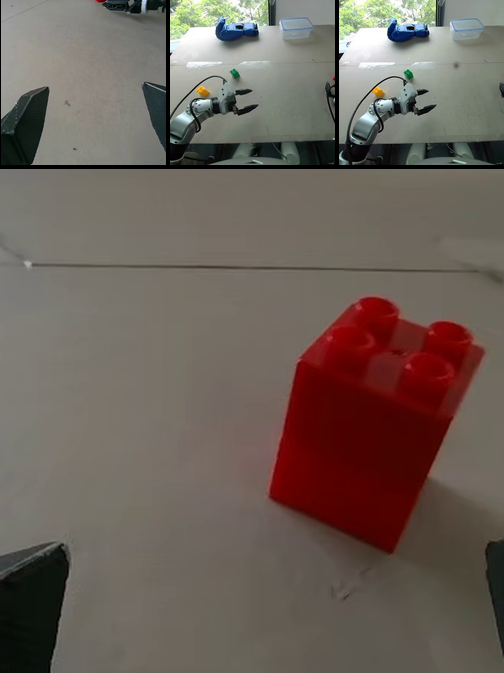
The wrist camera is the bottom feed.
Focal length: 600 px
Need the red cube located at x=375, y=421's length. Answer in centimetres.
5cm
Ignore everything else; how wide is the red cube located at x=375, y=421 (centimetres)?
3cm
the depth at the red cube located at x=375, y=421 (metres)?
0.13m
